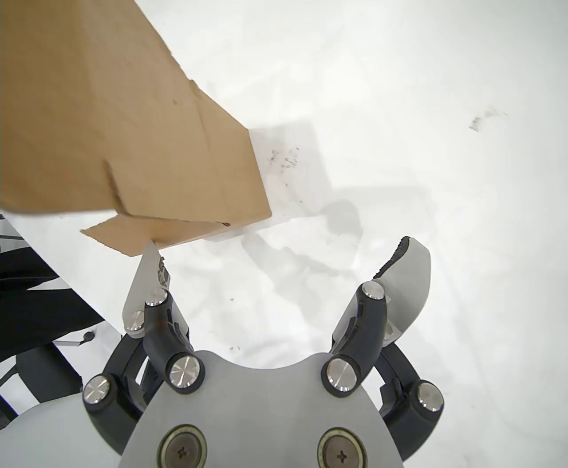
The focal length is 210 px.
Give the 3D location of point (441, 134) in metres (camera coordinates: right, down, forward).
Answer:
(0.117, -0.066, 0.142)

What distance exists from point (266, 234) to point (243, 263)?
0.120ft

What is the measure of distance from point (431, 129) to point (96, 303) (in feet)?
1.318

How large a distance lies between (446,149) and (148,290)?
0.658ft

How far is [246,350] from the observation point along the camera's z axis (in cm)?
21.1

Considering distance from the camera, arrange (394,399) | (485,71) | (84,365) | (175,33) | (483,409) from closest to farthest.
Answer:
(394,399) < (485,71) < (483,409) < (175,33) < (84,365)

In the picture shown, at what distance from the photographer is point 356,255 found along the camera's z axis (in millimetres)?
169

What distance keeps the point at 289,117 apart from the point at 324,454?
0.627 ft

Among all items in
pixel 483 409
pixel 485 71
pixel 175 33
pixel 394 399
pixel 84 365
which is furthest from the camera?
pixel 84 365

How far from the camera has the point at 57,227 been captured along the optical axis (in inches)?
11.09

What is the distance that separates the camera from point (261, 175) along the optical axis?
18.6 cm

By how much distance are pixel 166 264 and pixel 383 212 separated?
0.215 meters

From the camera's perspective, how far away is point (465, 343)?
15.0 centimetres

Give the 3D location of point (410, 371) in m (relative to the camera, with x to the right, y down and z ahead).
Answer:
(0.051, 0.053, 0.077)

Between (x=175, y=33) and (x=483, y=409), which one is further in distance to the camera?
(x=175, y=33)

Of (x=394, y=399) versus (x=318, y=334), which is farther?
(x=318, y=334)

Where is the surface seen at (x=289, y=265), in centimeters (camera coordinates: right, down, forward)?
(1.3, 3.2, 18.8)

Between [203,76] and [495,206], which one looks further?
[203,76]

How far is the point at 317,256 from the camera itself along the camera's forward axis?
17.9 cm

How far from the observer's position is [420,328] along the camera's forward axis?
15.9cm

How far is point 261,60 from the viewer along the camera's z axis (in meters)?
0.174

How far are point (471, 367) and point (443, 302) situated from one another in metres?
0.056

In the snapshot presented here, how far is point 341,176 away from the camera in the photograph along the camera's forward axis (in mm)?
166
